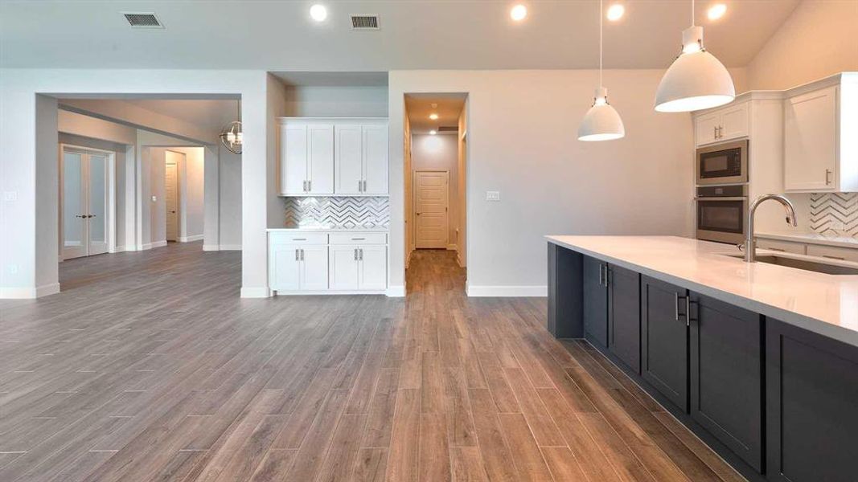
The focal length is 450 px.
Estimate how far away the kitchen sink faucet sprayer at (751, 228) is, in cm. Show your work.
Edges: (744, 250), (794, 209)
True size: about 33.1 cm
Size in pixels = sqrt((794 - 744)^2 + (250 - 209)^2) = 65 px
Depth = focal length * true size / size in pixels = 450 * 33.1 / 65 = 229.2 cm
